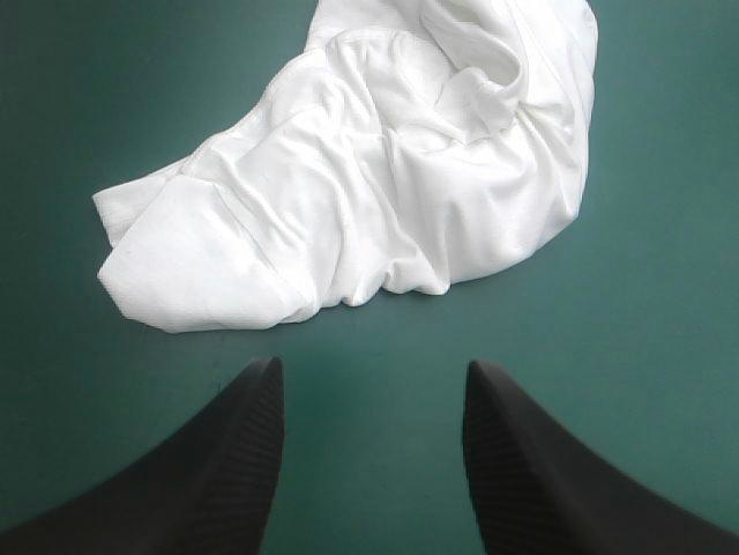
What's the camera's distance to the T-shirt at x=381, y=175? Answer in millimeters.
about 340 millimeters
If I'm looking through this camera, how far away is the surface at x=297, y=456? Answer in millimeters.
about 327 millimeters
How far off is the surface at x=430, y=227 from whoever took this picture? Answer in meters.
about 0.333 meters
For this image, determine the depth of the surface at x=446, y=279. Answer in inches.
about 13.7 inches
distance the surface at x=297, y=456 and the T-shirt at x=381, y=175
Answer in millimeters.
about 170 millimeters
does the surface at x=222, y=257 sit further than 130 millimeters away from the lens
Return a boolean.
true
